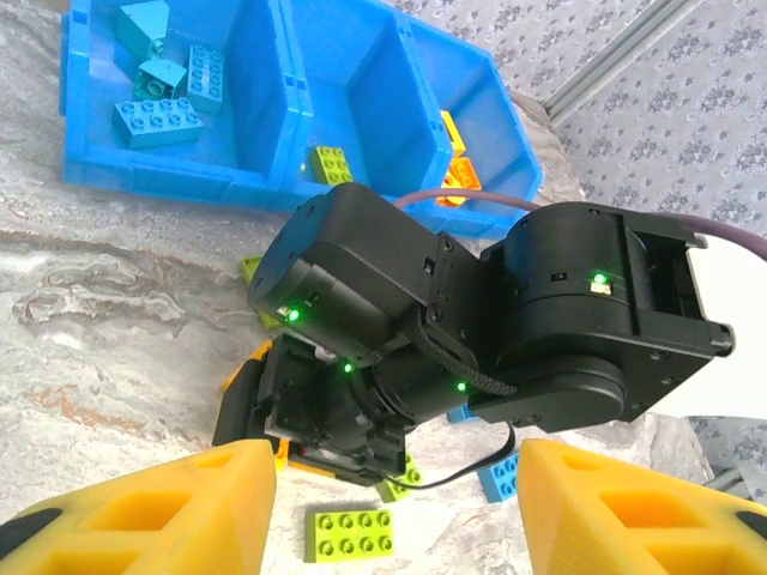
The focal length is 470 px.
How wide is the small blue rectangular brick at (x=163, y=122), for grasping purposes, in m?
0.036
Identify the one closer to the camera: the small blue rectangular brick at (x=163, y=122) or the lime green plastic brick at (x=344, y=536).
lime green plastic brick
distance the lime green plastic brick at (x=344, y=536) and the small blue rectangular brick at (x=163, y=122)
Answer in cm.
36.3
